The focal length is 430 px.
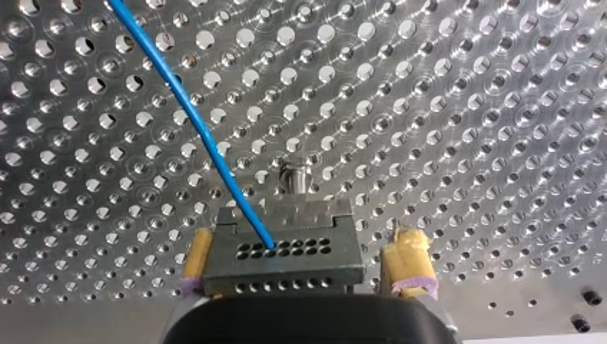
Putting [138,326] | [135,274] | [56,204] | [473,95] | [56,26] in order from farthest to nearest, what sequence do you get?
[138,326] → [135,274] → [56,204] → [473,95] → [56,26]

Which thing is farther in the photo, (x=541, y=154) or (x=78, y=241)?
(x=78, y=241)

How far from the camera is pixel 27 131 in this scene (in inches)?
9.30

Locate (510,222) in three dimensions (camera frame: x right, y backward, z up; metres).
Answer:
(0.131, -0.276, -0.025)

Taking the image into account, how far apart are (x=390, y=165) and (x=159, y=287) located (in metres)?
0.178

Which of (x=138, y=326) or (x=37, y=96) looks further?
(x=138, y=326)

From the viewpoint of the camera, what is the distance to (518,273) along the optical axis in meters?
0.302

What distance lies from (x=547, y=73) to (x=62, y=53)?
0.247 m

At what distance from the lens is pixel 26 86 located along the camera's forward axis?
22.3 cm

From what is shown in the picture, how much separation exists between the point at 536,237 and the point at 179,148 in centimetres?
23.2

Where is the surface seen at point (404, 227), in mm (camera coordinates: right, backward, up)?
(63, -274, -27)

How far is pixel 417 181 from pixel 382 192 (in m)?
0.021

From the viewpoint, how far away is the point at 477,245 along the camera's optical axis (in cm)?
28.6

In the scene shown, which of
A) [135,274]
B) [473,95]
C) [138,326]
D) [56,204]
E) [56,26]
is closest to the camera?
[56,26]

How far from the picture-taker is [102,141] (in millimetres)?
240

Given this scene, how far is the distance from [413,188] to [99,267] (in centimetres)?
21.1

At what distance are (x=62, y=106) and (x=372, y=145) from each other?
6.66 inches

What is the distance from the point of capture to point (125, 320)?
315 millimetres

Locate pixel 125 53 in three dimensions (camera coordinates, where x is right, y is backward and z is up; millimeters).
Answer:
(-90, -216, 65)

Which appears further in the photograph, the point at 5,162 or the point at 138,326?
the point at 138,326

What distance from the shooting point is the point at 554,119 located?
240 mm

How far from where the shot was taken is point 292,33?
0.212 m

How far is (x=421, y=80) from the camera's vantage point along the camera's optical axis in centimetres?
22.6
